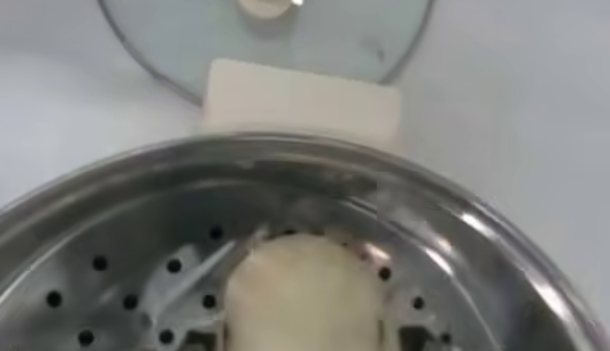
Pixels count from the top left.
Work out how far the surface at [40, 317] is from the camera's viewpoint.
23.3 centimetres
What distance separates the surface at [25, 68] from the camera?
37.9 centimetres
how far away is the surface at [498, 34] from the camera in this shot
46.0 centimetres
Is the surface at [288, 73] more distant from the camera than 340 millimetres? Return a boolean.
False
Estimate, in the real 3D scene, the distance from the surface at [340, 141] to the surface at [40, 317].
16.4 centimetres
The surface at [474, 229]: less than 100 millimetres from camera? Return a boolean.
False
